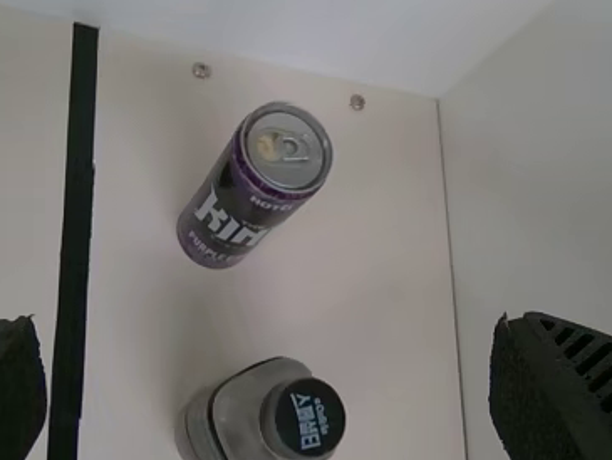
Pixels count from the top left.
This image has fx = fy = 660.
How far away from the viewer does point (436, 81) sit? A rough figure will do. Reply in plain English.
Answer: The image puts point (436, 81) at a depth of 61 centimeters.
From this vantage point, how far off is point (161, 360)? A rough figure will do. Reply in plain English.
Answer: The z-distance from the camera to point (161, 360) is 45 centimeters.
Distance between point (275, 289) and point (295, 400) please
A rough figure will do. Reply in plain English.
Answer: Straight-line distance, point (275, 289) to point (295, 400): 20 centimeters.
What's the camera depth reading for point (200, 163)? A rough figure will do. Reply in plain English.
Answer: From the lens, point (200, 163) is about 52 centimeters away.
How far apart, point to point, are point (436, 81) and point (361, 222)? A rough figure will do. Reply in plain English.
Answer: Taking depth into account, point (436, 81) and point (361, 222) are 15 centimeters apart.
